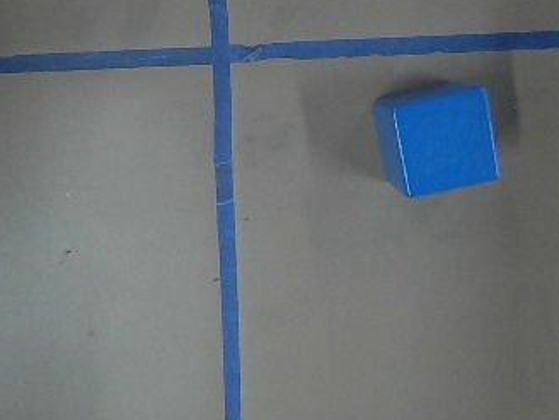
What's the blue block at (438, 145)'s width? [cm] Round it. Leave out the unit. 6
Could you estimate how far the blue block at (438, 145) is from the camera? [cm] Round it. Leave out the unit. 41
